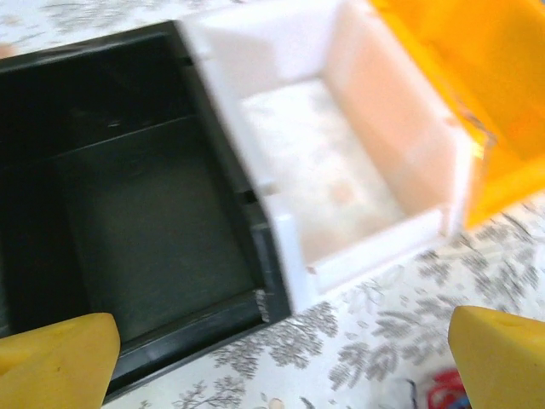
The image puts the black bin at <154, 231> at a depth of 22cm.
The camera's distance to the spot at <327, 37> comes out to 25cm.
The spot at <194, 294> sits 21cm from the camera.
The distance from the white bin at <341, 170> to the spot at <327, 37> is 10cm.
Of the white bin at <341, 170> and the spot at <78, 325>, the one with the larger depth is the white bin at <341, 170>.
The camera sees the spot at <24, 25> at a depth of 28cm.
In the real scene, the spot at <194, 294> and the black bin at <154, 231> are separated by 5cm, point to point.
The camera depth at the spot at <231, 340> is 18cm.
